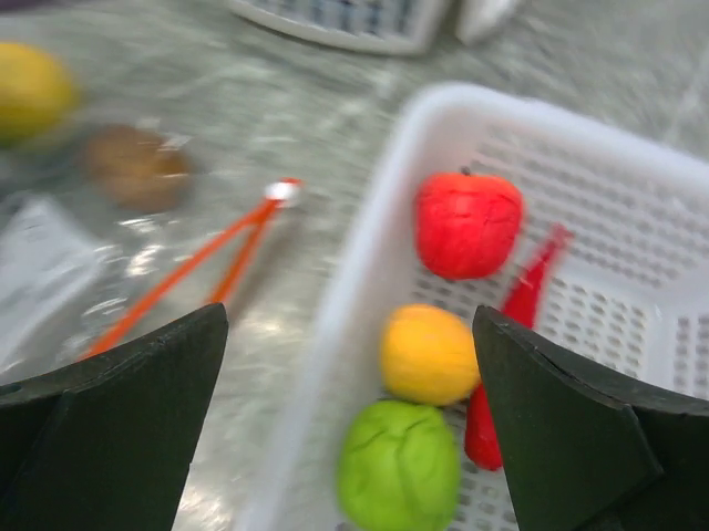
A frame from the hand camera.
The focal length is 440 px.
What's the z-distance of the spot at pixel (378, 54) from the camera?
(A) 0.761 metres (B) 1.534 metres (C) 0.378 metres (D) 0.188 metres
C

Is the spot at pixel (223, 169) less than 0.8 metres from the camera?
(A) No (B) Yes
B

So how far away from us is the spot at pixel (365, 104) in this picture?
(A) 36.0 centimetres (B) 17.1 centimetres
A

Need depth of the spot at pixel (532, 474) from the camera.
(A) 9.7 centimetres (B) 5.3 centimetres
A

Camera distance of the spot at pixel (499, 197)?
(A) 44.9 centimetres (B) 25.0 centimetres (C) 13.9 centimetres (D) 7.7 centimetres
B

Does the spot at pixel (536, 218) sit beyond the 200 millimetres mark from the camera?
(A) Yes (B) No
A

